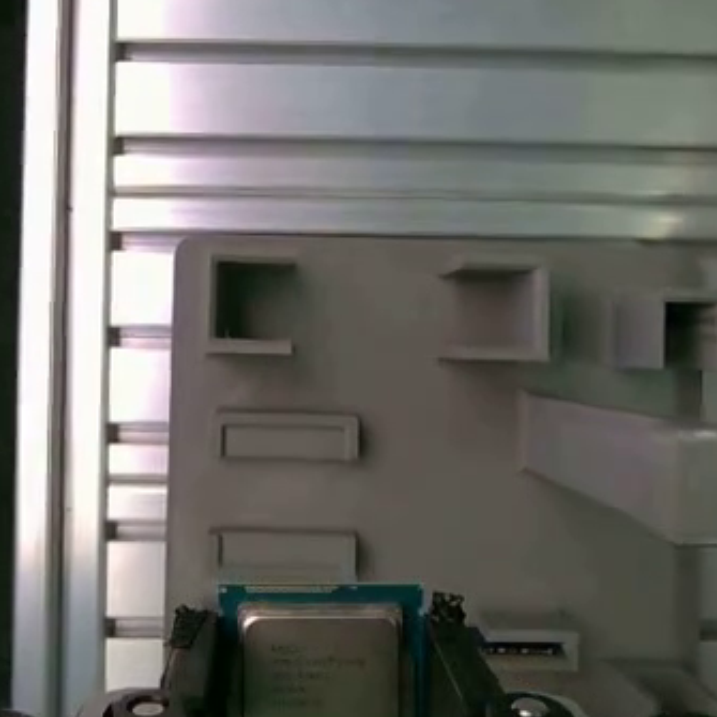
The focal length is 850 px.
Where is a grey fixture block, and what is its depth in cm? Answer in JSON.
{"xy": [692, 482], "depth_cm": 20.6}
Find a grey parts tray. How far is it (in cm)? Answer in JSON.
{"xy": [360, 377], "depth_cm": 34.5}
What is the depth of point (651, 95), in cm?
35.7
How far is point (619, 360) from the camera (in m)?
0.337
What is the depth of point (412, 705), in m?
0.150
